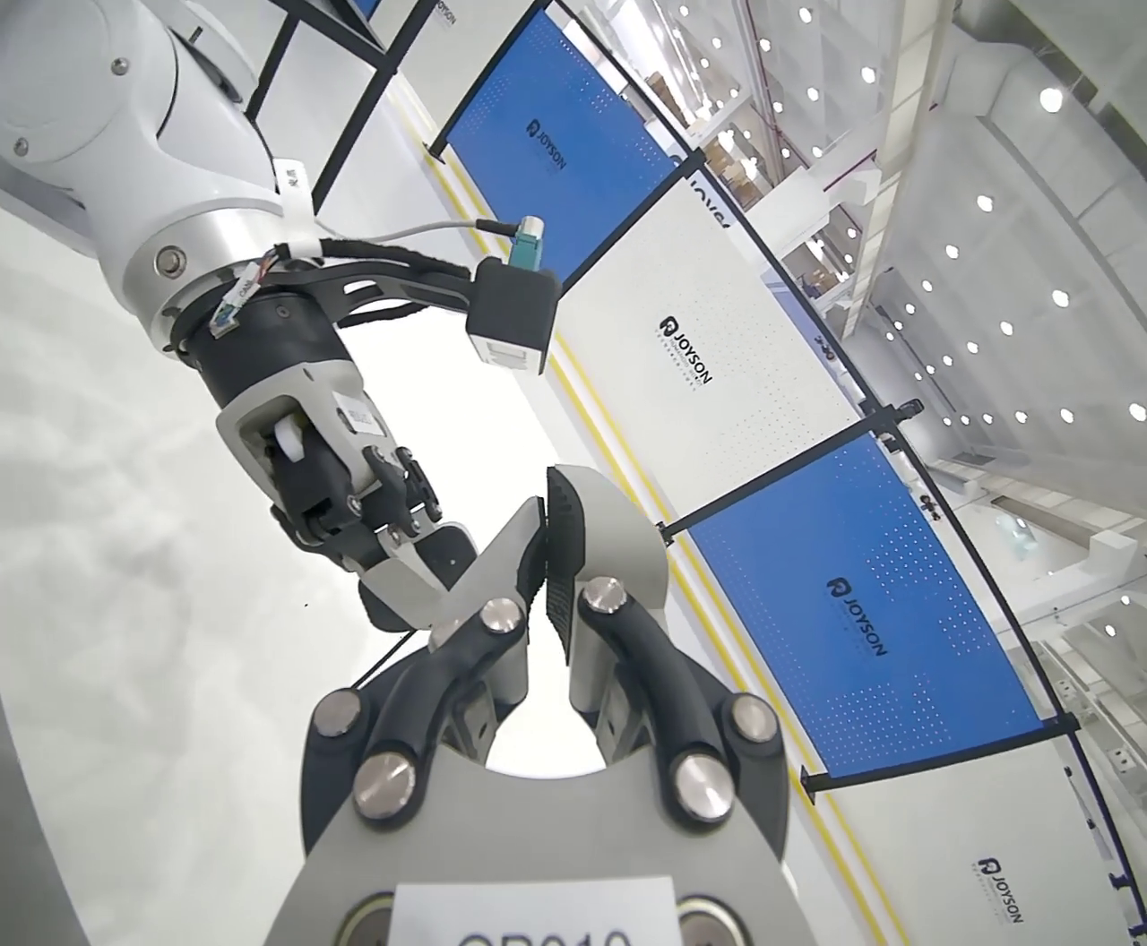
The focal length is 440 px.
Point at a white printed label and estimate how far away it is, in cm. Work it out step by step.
Location: (634, 911)
Endpoints: (393, 911), (676, 911)
Span in pixels = 676 - 393 = 283 px
Real span ~ 3.2 cm
Distance from the camera = focal length * real span / span in pixels = 440 * 3.2 / 283 = 5.0 cm
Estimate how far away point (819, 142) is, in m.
4.640
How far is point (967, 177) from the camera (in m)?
3.867
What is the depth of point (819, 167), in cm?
424.9
